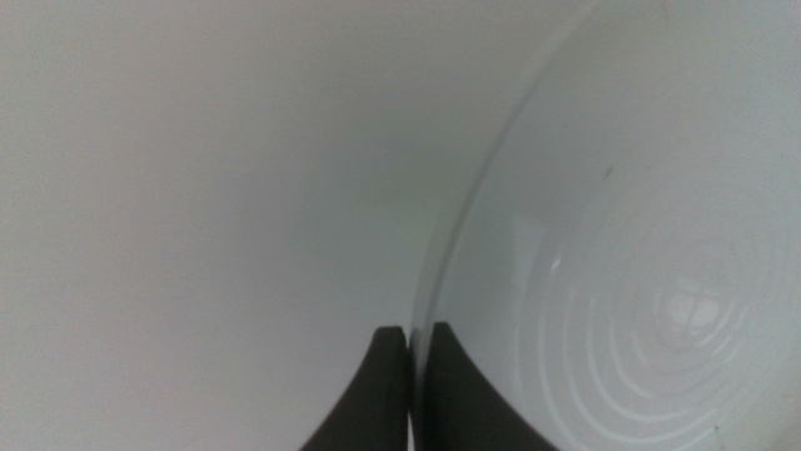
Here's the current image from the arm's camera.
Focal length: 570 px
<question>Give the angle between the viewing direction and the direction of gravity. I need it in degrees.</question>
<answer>14</answer>
